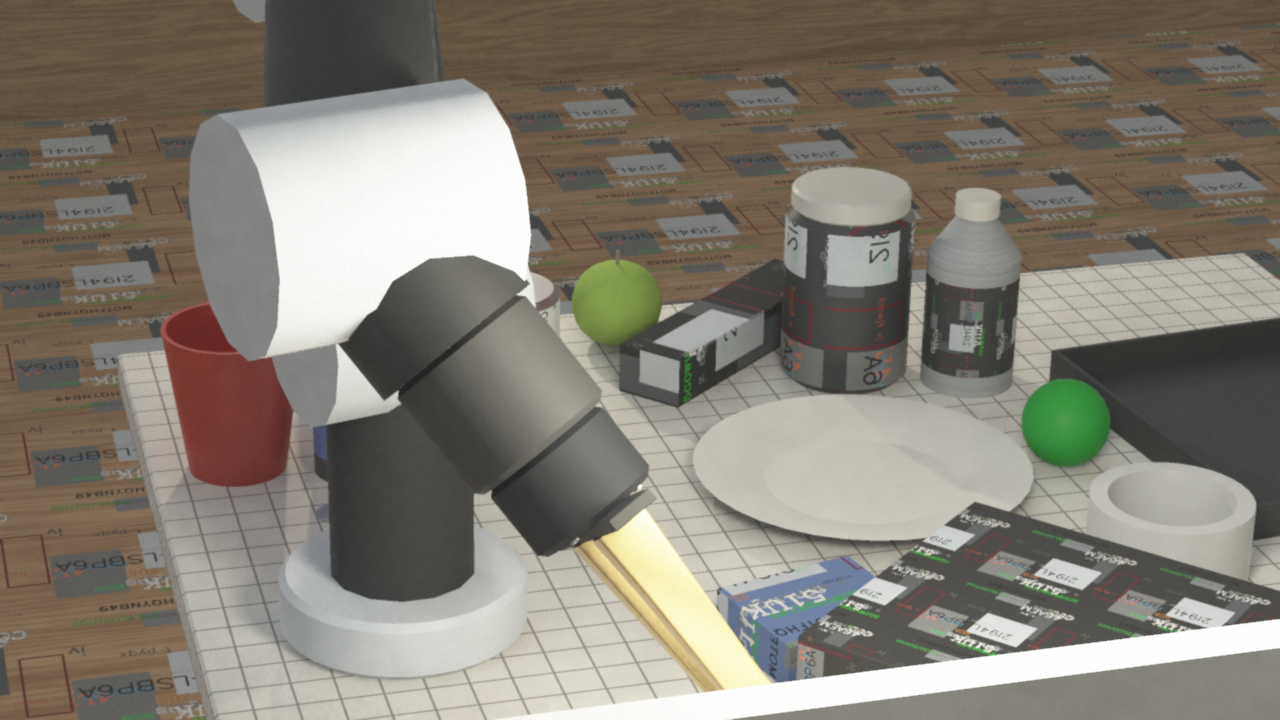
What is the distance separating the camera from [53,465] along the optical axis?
3720 mm

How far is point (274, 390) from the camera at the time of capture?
173.0cm

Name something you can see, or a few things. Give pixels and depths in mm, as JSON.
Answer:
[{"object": "ball", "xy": [1065, 422], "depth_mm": 1767}, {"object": "jar", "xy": [847, 280], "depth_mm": 1860}]

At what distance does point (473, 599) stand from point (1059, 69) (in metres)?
4.04

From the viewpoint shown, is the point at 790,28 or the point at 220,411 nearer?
the point at 220,411

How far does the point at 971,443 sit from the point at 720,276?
2594 millimetres

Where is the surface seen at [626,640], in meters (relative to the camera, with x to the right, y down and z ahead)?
(-0.008, 0.159, 1.580)

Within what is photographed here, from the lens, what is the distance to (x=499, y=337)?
1.20 meters

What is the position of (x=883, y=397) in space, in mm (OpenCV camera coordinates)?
(162, 25, 1857)

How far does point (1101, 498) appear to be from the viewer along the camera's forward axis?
1.65 metres

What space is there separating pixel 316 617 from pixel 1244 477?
0.62 m

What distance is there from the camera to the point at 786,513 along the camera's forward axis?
5.603 ft

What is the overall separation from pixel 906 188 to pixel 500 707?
541 mm

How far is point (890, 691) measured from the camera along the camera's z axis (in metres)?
1.03

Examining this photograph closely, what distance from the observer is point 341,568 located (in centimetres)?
155.4

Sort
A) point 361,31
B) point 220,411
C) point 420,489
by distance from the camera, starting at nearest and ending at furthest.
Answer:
point 361,31, point 420,489, point 220,411

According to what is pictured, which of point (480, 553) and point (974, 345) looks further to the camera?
point (974, 345)

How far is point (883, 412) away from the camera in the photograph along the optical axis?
6.048ft
